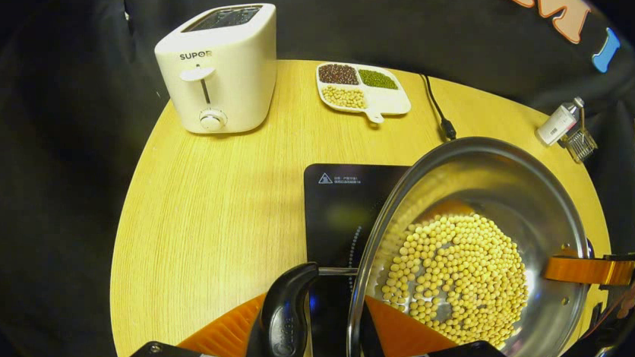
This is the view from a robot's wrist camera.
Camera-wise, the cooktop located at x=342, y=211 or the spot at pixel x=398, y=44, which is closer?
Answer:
the cooktop located at x=342, y=211
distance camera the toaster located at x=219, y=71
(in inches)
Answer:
approx. 8.6 inches
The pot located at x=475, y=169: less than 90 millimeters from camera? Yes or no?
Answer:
no
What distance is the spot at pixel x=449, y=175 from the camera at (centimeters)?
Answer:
approx. 19.1 centimeters
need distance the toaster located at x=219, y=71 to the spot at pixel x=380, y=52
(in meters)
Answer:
approx. 0.402 meters
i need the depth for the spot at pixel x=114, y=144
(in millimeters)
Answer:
approx. 373 millimeters
